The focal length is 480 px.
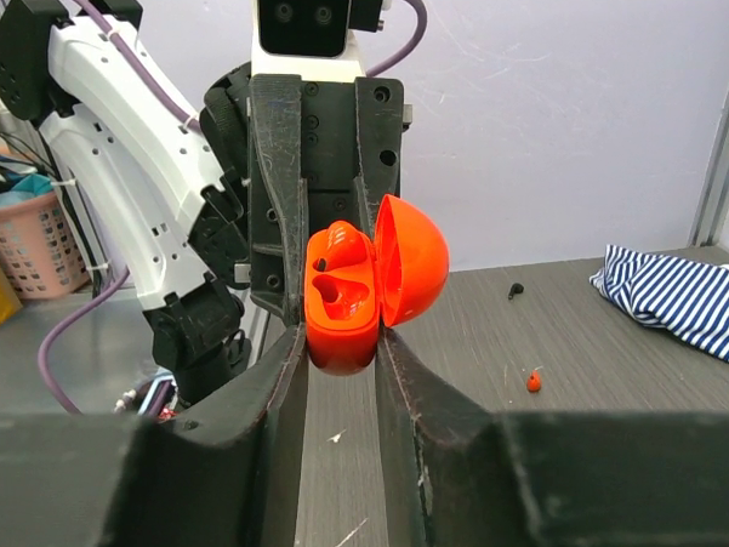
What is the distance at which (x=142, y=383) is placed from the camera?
58.2 cm

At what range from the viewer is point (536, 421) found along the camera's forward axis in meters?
0.034

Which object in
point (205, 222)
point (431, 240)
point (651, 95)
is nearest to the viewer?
point (431, 240)

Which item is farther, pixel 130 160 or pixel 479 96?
pixel 479 96

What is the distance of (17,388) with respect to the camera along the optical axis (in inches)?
23.45

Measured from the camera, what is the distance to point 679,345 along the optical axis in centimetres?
56.2

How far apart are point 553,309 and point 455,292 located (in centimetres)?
13.6

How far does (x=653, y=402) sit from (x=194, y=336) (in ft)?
1.532

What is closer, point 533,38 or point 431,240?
point 431,240

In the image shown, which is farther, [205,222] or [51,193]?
[51,193]

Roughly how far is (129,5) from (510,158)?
1.820 feet

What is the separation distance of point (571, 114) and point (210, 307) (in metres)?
0.587

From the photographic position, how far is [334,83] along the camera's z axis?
0.221 metres

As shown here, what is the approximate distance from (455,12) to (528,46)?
0.113 metres

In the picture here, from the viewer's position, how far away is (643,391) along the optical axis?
1.657 feet

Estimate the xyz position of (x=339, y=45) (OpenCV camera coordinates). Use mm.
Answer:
(-12, -110, 230)

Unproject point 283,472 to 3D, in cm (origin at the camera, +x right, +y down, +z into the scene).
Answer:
(-1.6, 3.8, 9.1)

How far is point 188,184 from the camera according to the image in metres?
0.347

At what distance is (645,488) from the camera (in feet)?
0.101

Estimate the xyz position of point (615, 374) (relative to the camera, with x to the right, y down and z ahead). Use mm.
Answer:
(277, 111, 530)

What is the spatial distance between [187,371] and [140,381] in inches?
5.64

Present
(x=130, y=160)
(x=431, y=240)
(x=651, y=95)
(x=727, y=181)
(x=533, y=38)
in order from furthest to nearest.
(x=727, y=181) → (x=651, y=95) → (x=533, y=38) → (x=130, y=160) → (x=431, y=240)

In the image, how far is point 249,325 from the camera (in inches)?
26.56
